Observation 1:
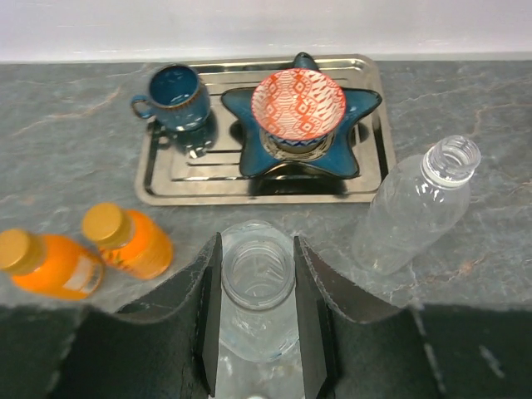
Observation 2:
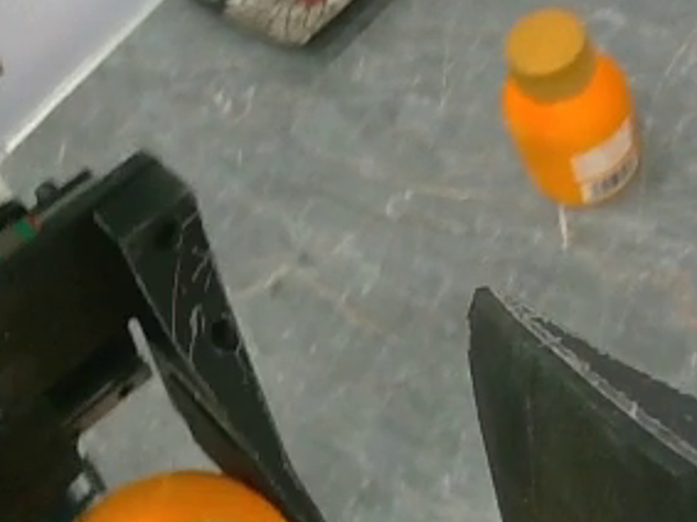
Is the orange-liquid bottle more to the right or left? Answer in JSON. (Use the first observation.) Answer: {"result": "left"}
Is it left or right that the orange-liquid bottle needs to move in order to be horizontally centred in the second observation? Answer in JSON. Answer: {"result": "left"}
